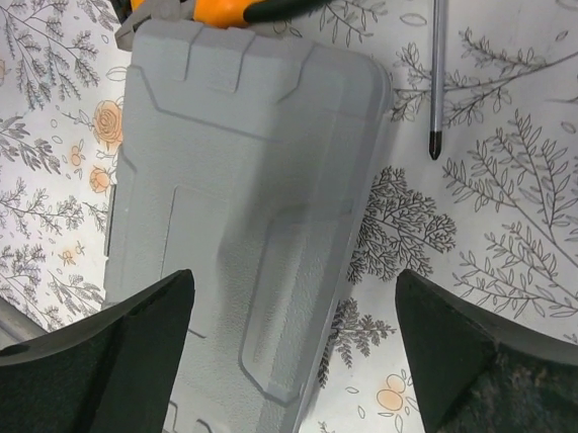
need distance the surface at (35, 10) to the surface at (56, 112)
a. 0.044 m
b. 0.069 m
b. 0.069 m
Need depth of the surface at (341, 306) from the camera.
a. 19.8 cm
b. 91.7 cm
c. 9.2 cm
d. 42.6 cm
a. 19.8 cm
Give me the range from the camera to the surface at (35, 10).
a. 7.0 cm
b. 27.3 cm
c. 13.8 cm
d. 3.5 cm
b. 27.3 cm
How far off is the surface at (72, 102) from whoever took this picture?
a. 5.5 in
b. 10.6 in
b. 10.6 in
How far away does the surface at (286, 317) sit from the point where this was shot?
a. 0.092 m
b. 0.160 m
b. 0.160 m
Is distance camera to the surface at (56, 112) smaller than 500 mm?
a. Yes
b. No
a. Yes
